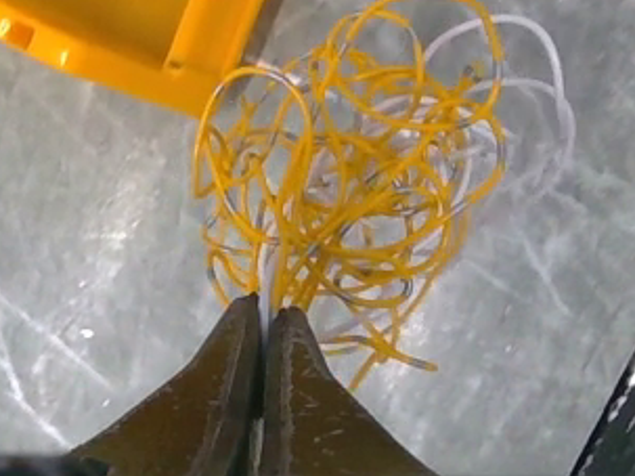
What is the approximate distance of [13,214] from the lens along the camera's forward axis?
1.044 ft

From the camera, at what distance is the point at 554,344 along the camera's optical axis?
1.093ft

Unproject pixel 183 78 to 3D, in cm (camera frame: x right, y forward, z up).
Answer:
(-4.4, 26.8, 5.2)

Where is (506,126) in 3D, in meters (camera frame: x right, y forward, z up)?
(0.073, 0.320, 0.043)

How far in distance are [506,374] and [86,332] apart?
6.66 inches

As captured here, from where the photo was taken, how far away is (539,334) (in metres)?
0.332

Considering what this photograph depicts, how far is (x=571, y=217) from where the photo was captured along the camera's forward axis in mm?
326

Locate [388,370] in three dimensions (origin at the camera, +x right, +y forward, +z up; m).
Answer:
(0.029, 0.332, -0.053)

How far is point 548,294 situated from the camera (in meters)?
0.330

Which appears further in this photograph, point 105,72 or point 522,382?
point 522,382

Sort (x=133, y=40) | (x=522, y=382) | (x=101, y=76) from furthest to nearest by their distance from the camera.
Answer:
(x=522, y=382) → (x=133, y=40) → (x=101, y=76)

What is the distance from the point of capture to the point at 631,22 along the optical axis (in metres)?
0.315

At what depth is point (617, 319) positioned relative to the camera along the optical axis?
332 millimetres

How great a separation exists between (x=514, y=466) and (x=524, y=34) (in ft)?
0.571

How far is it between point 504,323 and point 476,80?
97 mm

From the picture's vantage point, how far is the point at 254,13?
28.1 centimetres

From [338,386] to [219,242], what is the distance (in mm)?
222

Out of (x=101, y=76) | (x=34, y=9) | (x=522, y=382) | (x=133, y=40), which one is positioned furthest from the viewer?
(x=522, y=382)

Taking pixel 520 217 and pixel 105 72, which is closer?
pixel 105 72

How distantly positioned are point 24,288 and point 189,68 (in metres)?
0.118

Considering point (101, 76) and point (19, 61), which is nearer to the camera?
point (101, 76)

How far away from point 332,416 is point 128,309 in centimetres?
24.5

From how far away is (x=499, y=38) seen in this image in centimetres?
31.5
